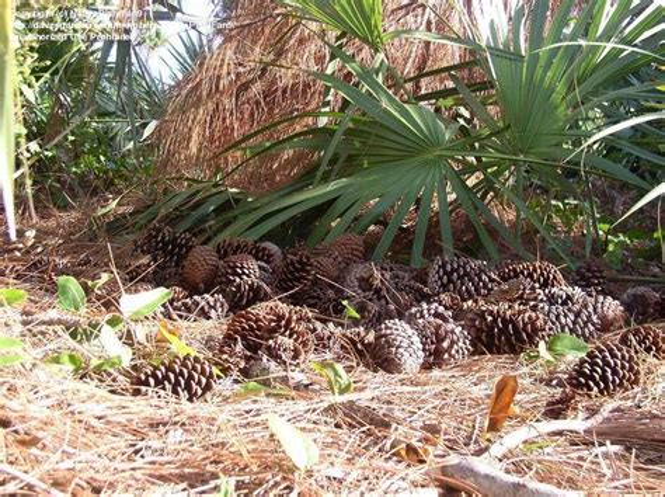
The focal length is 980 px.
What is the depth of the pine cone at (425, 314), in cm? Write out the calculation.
Endpoints: (404, 315), (452, 313)
Real span ≈ 10.9 cm
Span in the image = √((452 - 404)² + (315 - 313)²) = 48 px
Depth = focal length × real span / span in the image = 980 × 10.9 / 48 = 222.5 cm
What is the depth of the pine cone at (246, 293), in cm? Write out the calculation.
Endpoints: (227, 303), (269, 287)
Real span ≈ 11.4 cm
Span in the image = √((269 - 227)² + (303 - 287)²) = 45 px
Depth = focal length × real span / span in the image = 980 × 11.4 / 45 = 248.3 cm
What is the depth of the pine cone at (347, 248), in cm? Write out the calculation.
Endpoints: (330, 248), (365, 248)
Real span ≈ 9.9 cm
Span in the image = 365 - 330 = 35 px
Depth = focal length × real span / span in the image = 980 × 9.9 / 35 = 277.2 cm
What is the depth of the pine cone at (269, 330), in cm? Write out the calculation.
Endpoints: (226, 326), (313, 342)
Real span ≈ 18.0 cm
Span in the image = √((313 - 226)² + (342 - 326)²) = 88 px
Depth = focal length × real span / span in the image = 980 × 18.0 / 88 = 200.5 cm
